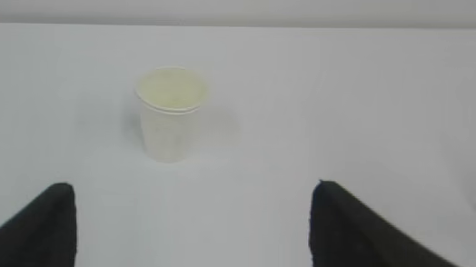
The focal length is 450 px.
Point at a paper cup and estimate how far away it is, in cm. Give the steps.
Location: (172, 93)
Edges: (171, 67), (171, 162)
Span in pixels = 162 − 67 = 95 px
Real span ≈ 10.2 cm
Depth = focal length × real span ÷ span in pixels = 450 × 10.2 ÷ 95 = 48.3 cm
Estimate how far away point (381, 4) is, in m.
0.728
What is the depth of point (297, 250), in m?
0.424
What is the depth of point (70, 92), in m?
0.561
